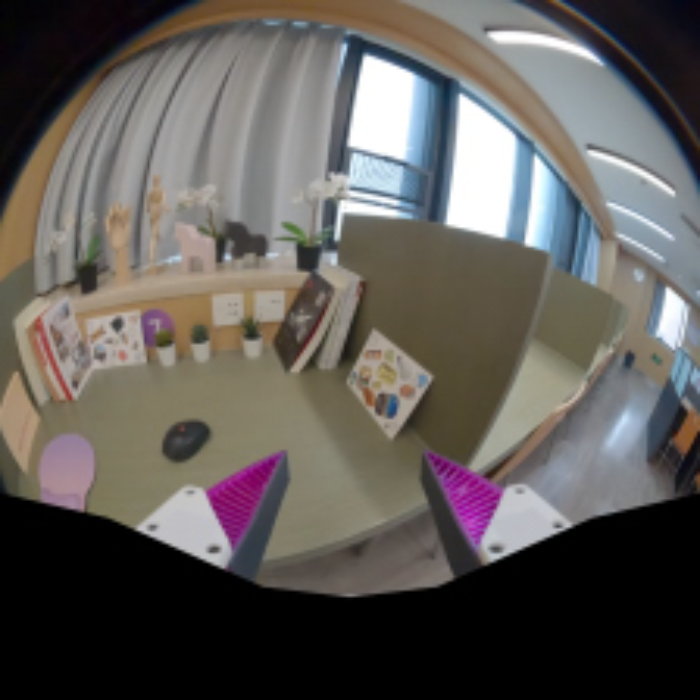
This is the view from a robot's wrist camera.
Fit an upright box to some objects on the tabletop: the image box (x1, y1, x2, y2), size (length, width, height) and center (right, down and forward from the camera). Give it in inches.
black computer mouse: [162, 419, 209, 462]; [3.7, 2.2, 1.5]; [-11.7, 6.5, 16.2] in

